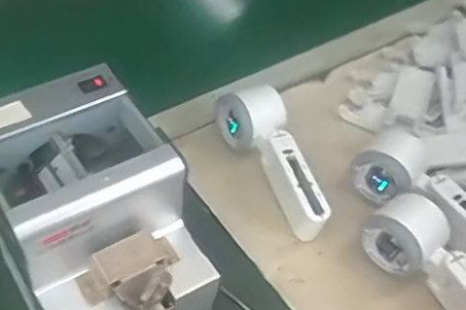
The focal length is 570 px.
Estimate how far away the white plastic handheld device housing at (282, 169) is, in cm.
54.9
